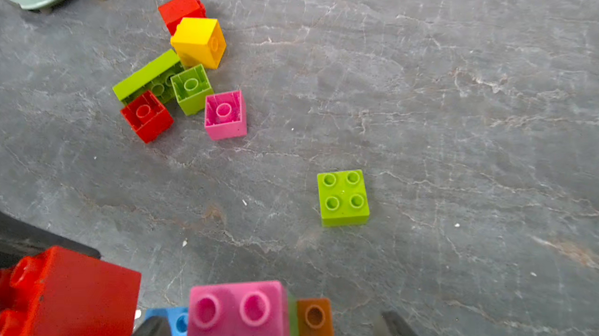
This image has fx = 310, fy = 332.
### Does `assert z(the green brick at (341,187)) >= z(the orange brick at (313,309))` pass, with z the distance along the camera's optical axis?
Yes

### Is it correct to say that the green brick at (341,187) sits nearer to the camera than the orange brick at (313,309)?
No

